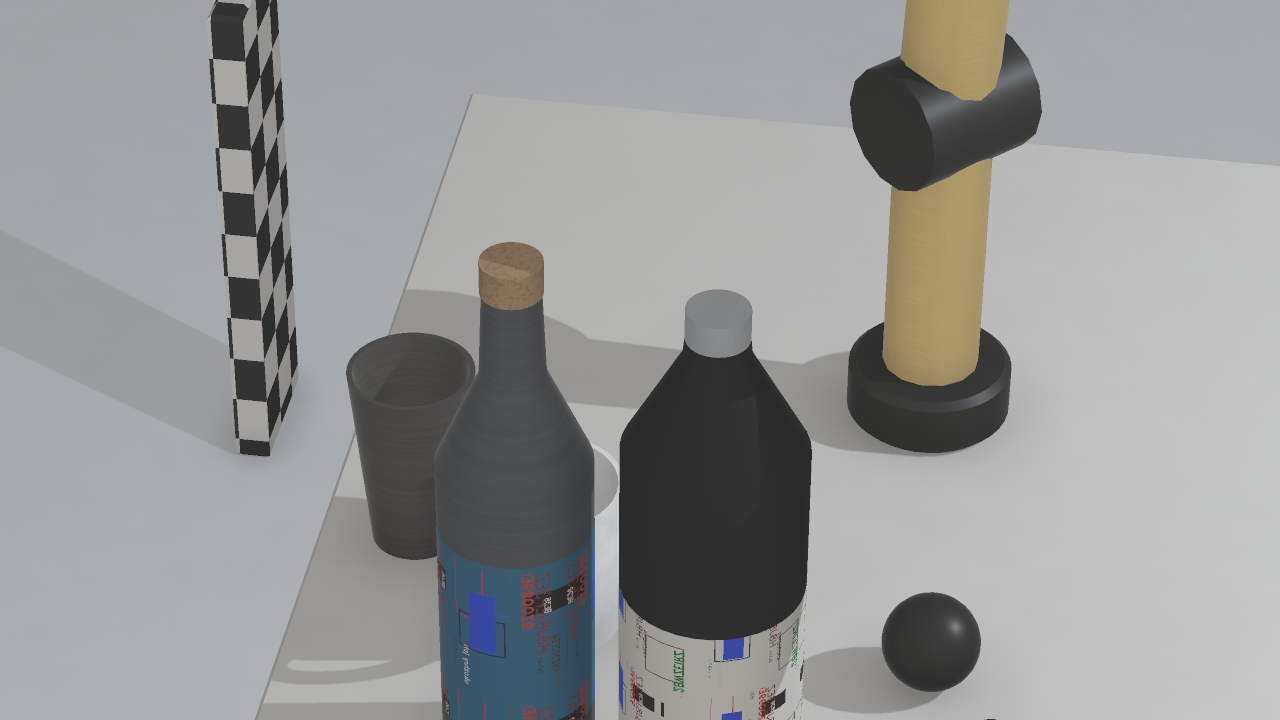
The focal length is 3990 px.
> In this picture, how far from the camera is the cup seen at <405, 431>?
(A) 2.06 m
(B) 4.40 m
A
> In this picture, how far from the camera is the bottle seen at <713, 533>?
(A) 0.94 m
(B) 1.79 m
B
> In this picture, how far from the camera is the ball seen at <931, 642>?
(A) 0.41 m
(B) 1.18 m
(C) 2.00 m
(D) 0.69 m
C
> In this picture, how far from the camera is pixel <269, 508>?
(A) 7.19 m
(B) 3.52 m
B
